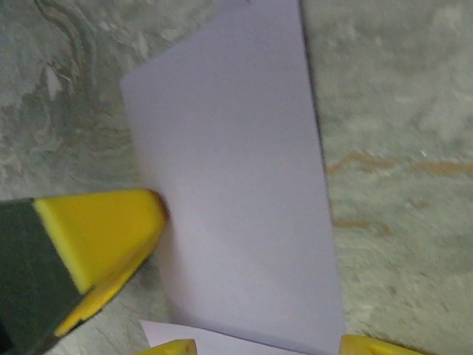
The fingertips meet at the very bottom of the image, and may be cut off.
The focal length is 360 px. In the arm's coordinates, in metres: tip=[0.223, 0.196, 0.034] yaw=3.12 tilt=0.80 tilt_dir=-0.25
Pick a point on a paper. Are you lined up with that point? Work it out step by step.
Paper: at (220, 109)
Spot straight below the gripper: (317, 322)
Offset right in the picture ~ -0.037 m
Offset up in the picture ~ 0.063 m
Picture right, in the arm's axes = (cos(yaw), sin(yaw)) = (cos(3.12), sin(3.12)) = (-1.000, 0.022)
Picture up, in the arm's axes = (-sin(yaw), cos(yaw)) = (-0.022, -1.000)
Move = offset right * picture right + offset up * picture up = -0.037 * (-1.000, 0.022) + 0.063 * (-0.022, -1.000) = (0.036, -0.064) m
Goal = tip + move = (0.223, 0.196) + (0.036, -0.064) = (0.259, 0.132) m
Length of the move = sqrt(0.036**2 + (-0.064)**2) = 0.073 m
Lined up (within 0.02 m)? 0.073 >= 0.02, so no
